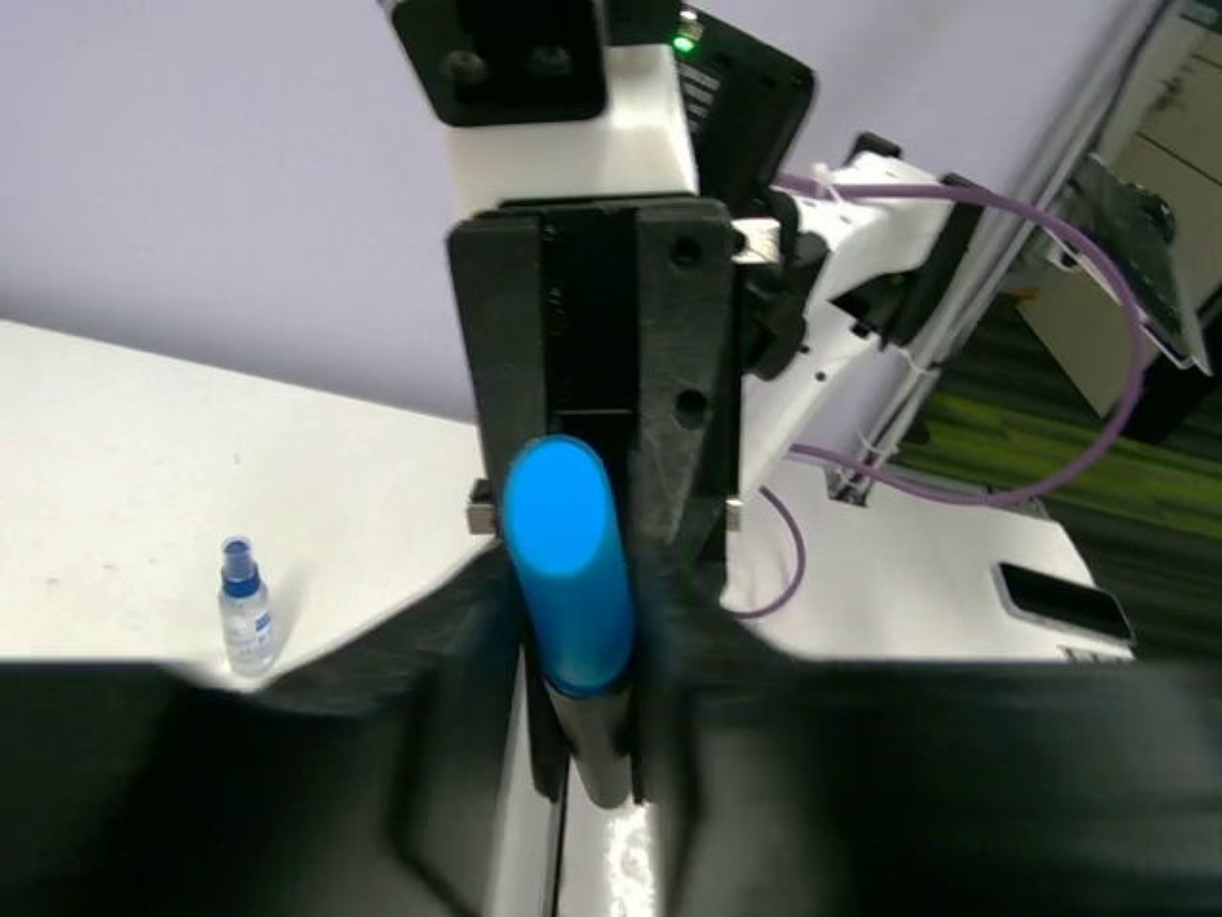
Input: Does a 0.03 m opening suffice to grasp the blue cap at (558, 520) across its width?
Output: Yes.
